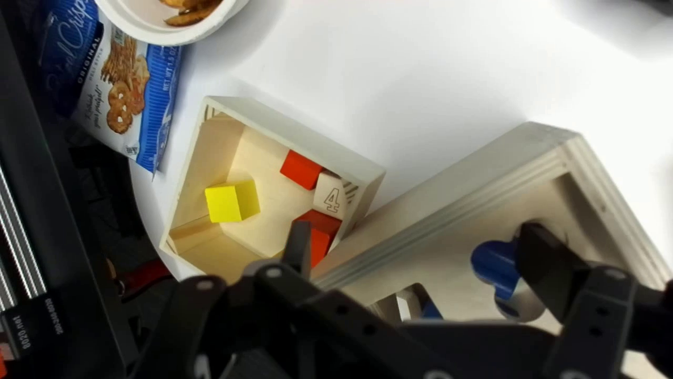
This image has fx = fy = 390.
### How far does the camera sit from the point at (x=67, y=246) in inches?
11.9

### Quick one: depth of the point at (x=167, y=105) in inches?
13.0

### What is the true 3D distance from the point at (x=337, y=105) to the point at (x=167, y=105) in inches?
5.8

